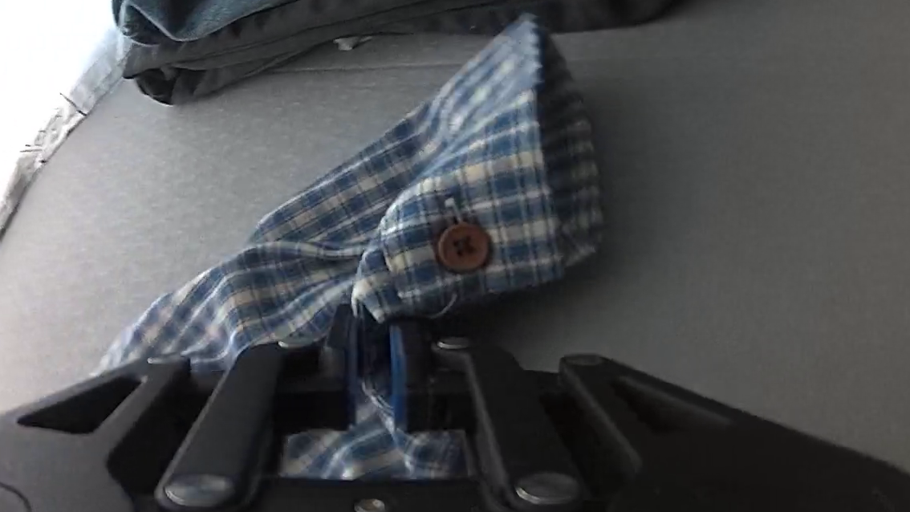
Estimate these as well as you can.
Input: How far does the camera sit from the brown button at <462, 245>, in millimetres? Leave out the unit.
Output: 137
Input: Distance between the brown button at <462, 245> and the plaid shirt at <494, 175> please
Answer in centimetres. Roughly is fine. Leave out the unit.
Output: 2
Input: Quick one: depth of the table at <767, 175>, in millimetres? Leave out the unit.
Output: 143
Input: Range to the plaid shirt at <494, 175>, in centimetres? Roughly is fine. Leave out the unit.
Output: 13
